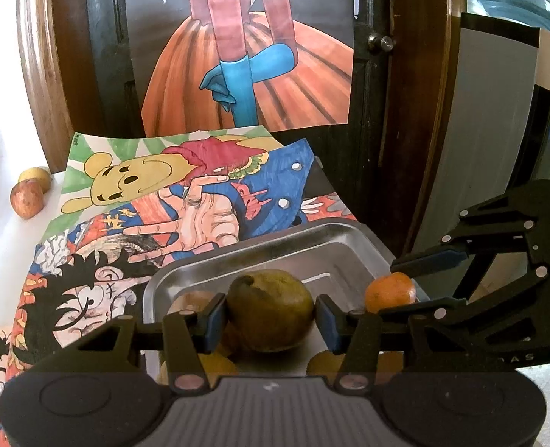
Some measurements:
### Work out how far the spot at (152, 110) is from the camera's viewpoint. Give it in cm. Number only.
61.7

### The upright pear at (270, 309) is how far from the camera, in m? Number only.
0.131

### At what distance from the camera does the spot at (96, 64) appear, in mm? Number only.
491

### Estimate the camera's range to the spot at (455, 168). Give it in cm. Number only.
60.4

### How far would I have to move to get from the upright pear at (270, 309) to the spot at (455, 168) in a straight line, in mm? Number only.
690

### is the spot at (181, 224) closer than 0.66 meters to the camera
Yes

